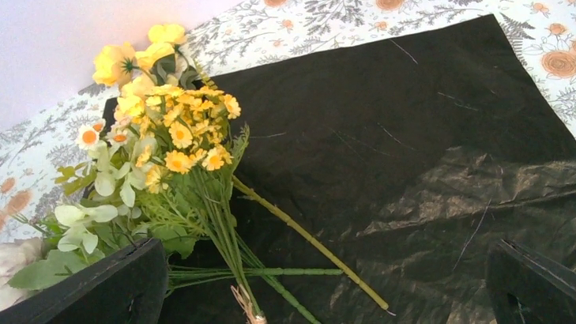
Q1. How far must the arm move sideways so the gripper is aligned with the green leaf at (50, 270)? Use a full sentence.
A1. The TCP must translate sideways to align with the green leaf at (50, 270), by 209 mm left.

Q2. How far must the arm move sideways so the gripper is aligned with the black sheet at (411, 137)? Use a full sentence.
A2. The TCP must translate sideways to align with the black sheet, by 96 mm right.

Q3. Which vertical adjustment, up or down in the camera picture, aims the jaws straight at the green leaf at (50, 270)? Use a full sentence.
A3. Seen from the hand camera, aiming at the green leaf at (50, 270) calls for a shift down.

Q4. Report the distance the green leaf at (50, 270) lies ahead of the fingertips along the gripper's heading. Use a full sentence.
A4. Projected onto the approach axis, the distance from the fingertips to the green leaf at (50, 270) comes to 114 mm.

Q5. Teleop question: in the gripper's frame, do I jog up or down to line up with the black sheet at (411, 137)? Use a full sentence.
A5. In the tool frame, the vertical direction toward the black sheet at (411, 137) is down.

